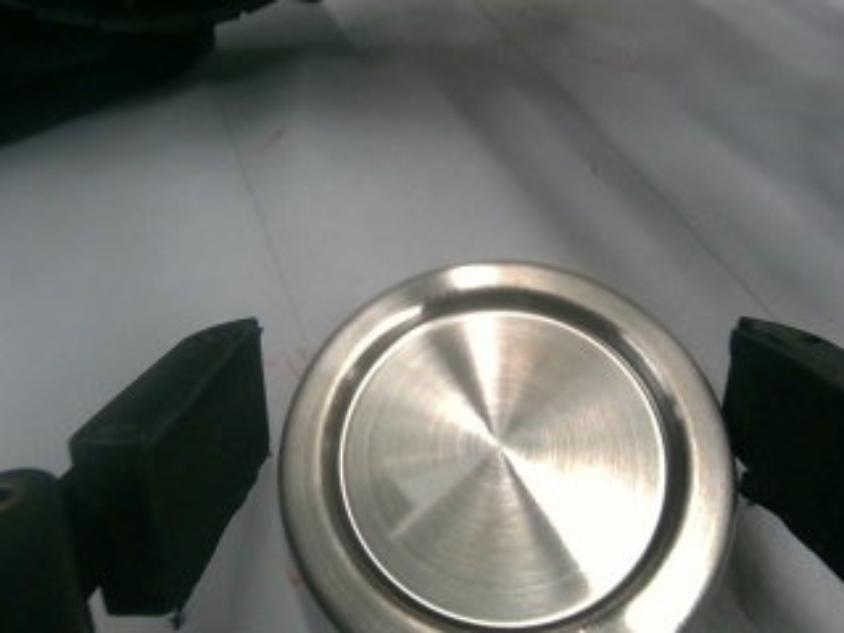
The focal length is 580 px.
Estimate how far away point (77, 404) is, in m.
0.123
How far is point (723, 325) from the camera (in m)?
0.120
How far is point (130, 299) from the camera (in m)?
0.137
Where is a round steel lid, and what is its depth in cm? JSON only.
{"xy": [507, 468], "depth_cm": 9.0}
